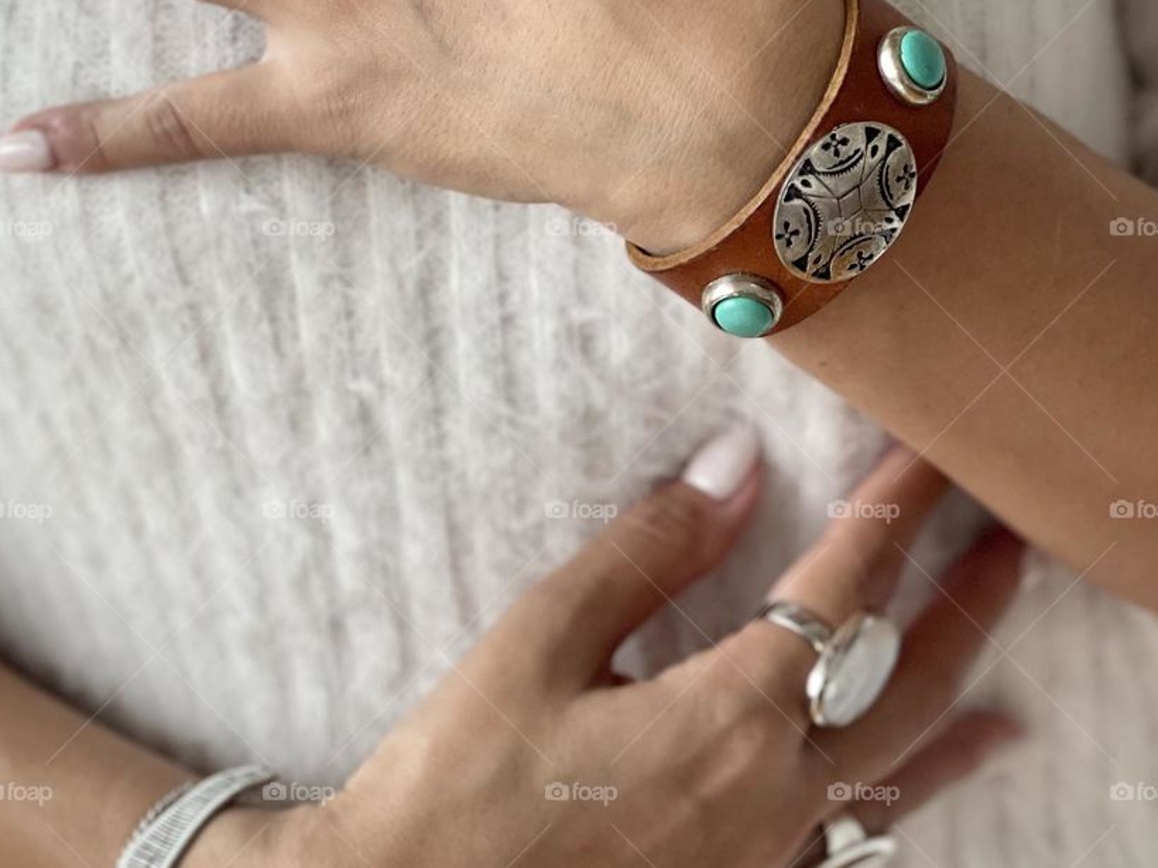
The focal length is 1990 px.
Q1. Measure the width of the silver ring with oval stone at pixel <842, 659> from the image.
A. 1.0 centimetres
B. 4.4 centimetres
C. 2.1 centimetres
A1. C.

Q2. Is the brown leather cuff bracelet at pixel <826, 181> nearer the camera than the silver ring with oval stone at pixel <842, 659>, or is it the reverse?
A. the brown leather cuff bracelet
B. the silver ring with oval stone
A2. A.

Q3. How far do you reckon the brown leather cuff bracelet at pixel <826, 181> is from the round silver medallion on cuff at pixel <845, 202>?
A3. 0.5 centimetres

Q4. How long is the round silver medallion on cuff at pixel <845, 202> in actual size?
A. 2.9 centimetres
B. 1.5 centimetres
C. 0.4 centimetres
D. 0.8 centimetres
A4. A.

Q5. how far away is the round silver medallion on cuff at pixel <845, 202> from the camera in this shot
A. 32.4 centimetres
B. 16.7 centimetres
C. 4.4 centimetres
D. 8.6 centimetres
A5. A.

